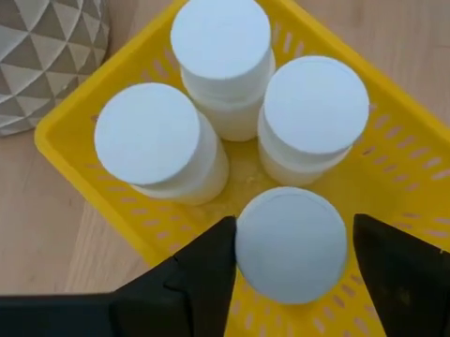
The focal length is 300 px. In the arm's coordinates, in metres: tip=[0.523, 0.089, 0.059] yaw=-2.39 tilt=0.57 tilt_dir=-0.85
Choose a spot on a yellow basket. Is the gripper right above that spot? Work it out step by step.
Yellow basket: at (61, 153)
Going straight down, the gripper lands at: (293, 224)
Gap right in the picture ≈ -0.086 m
Gap up in the picture ≈ 0.026 m
Picture right, in the arm's axes = (cos(yaw), sin(yaw)) = (cos(-2.39), sin(-2.39)) = (-0.731, -0.683)
Picture up, in the arm's axes = (-sin(yaw), cos(yaw)) = (0.683, -0.731)
Move = gap right × picture right + gap up × picture up = -0.086 × (-0.731, -0.683) + 0.026 × (0.683, -0.731) = (0.081, 0.040) m
New position = tip + move = (0.523, 0.089) + (0.081, 0.040) = (0.604, 0.129) m
Length of the move = √(0.081² + 0.040²) = 0.090 m
Lined up (within 0.02 m)? 0.090 ≥ 0.02, so no
